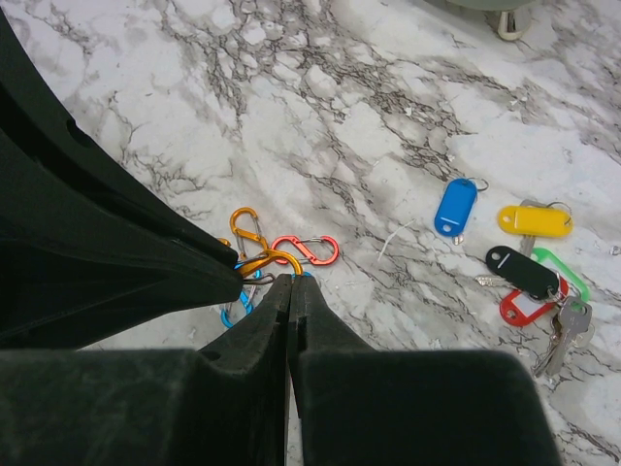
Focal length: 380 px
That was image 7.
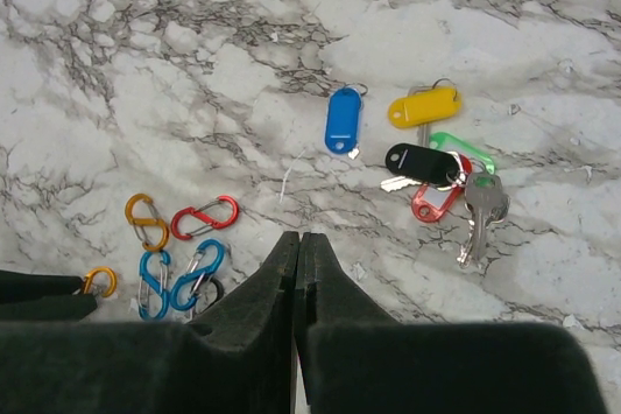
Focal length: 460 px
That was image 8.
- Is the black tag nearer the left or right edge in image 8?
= right
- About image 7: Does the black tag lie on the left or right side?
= right
